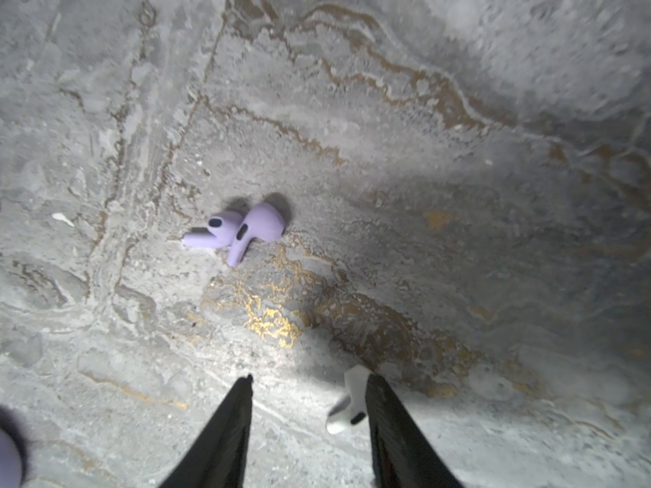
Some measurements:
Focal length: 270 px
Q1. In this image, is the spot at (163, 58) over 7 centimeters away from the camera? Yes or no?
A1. yes

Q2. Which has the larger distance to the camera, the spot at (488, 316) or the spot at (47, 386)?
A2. The spot at (47, 386) is the farther one.

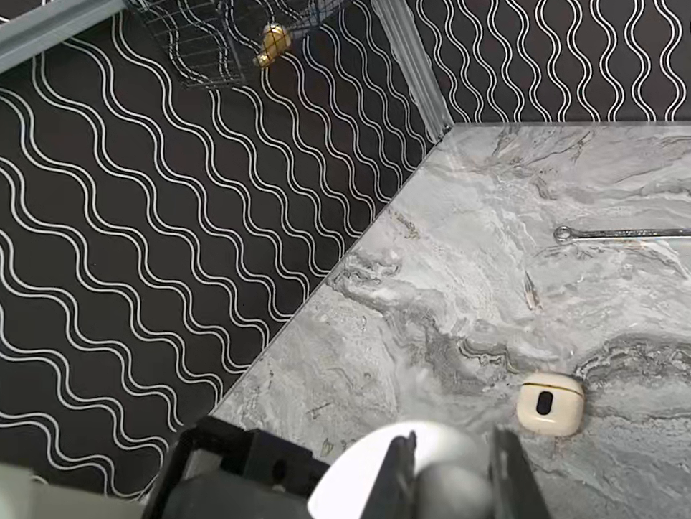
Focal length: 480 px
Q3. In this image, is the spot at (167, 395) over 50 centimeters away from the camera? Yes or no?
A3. yes

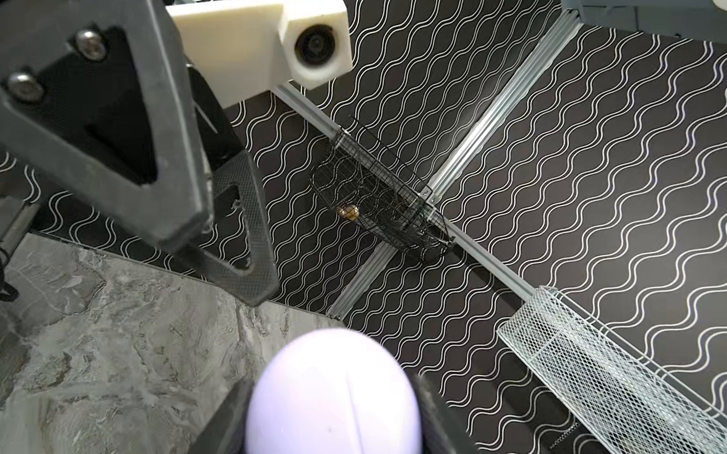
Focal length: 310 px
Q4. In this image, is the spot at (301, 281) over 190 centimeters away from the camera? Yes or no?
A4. no

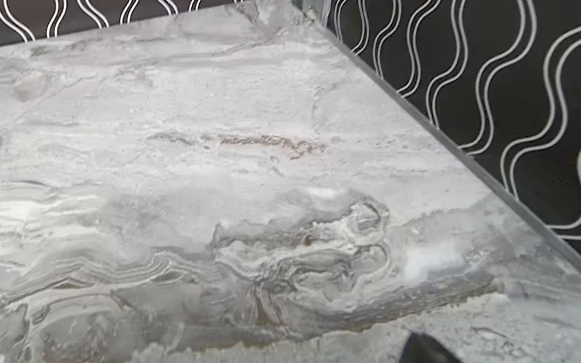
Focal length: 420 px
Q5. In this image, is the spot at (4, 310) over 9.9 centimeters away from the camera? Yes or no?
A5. yes

